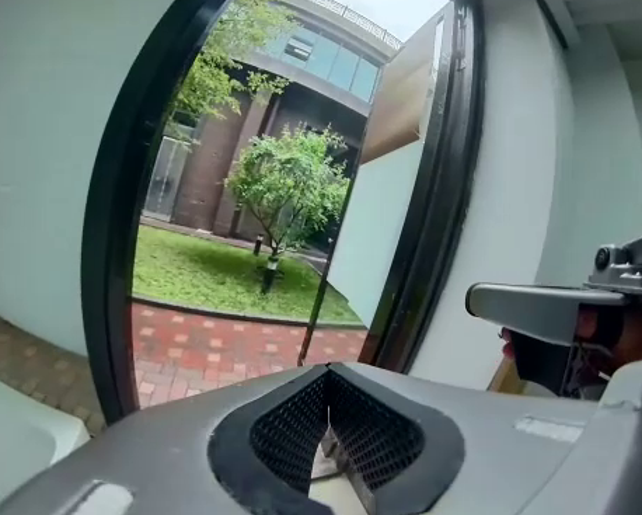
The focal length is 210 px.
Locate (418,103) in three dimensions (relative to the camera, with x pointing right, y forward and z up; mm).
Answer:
(433, 756, 681)

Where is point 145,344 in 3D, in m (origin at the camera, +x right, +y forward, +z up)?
(-1.266, 1.210, -0.640)

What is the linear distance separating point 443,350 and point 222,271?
3203mm

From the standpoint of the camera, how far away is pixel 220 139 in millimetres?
5660

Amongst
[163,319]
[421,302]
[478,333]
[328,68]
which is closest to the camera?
[478,333]

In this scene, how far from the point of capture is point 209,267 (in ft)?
10.324

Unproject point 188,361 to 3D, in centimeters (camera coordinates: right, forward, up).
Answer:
(-91.7, 125.2, -72.9)

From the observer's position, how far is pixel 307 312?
8.683 ft

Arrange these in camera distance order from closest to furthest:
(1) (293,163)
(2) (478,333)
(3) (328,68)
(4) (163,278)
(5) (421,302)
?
(2) (478,333) → (5) (421,302) → (4) (163,278) → (1) (293,163) → (3) (328,68)

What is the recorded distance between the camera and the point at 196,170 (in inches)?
223.24

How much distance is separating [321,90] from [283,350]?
7.526 m

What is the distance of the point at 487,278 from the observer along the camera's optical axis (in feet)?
1.724

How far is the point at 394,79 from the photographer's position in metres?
0.969

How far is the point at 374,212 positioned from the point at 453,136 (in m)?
0.478

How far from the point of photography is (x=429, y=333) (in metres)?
0.663

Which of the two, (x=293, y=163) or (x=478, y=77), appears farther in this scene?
(x=293, y=163)

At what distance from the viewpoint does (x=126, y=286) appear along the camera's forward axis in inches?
13.26

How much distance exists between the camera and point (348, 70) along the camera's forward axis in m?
5.935

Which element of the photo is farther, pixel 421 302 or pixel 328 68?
pixel 328 68

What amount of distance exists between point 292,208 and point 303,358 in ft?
8.795

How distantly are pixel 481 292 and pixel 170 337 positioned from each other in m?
1.908

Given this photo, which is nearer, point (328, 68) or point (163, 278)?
point (163, 278)

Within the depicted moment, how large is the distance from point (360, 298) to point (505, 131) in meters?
0.862
